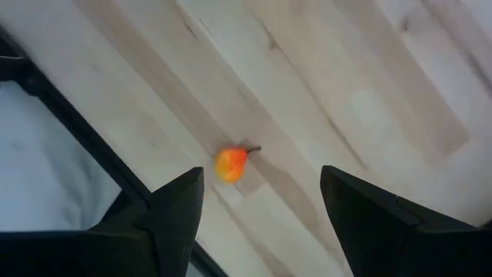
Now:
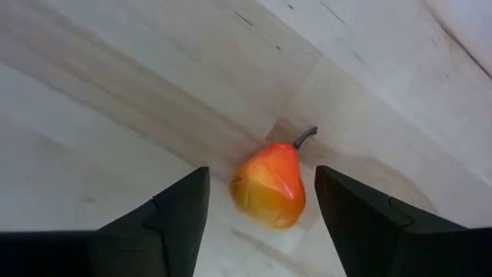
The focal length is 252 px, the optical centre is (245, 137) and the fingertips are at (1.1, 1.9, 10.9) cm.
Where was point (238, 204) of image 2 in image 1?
[213, 165]
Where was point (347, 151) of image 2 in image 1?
[272, 164]
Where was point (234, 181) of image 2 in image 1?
[214, 156]
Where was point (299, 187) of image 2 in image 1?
[241, 168]
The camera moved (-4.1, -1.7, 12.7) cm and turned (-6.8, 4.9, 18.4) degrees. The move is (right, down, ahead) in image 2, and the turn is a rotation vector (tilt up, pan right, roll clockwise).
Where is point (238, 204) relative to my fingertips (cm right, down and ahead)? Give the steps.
Match in image 1: (213, 165)
Lens distortion: small
Corrected for the turn = (213, 165) rotated by (6.8, -4.9, -18.4) degrees = (197, 148)
Shift in y = 148 - 204 = -56 px
Pixels from centre = 148 - 137 = 11 px
Depth = (focal length × move down - pixels from centre × move ahead) / shift = (252 × (-1.7) - 11 × 12.7) / (-56) = (-428.4 - 139.7) / (-56) = -568.1 / (-56) = 10.1 cm
Right of the camera = (x - centre x) × depth / focal length = (238 - 245) × 10.1 / 252 = -0.3 cm
Down from the camera = (y - centre y) × depth / focal length = (204 - 137) × 10.1 / 252 = 2.7 cm
From the fingertips = (right, down, depth) - fingertips = (-0.3, 2.7, 10.1) - (1.1, 1.9, 10.9) = (-1.4, 0.8, -0.8) cm
Would closing now pinch that exact spot? yes
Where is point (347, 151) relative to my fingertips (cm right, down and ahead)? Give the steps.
Match in image 1: (272, 164)
Lens distortion: small
Corrected for the turn = (272, 164) rotated by (6.8, -4.9, -18.4) degrees = (253, 128)
Shift in x = 253 - 347 = -94 px
Pixels from centre = 253 - 245 = 8 px
Depth = (focal length × move right - pixels from centre × move ahead) / shift = (252 × (-4.1) - 8 × 12.7) / (-94) = (-1033.2 - 101.6) / (-94) = -1134.8 / (-94) = 12.1 cm
Right of the camera = (x - centre x) × depth / focal length = (347 - 245) × 12.1 / 252 = 4.9 cm
Down from the camera = (y - centre y) × depth / focal length = (151 - 137) × 12.1 / 252 = 0.7 cm
From the fingertips = (right, down, depth) - fingertips = (4.9, 0.7, 12.1) - (1.1, 1.9, 10.9) = (3.8, -1.2, 1.2) cm
Would closing now pinch that exact spot? maybe
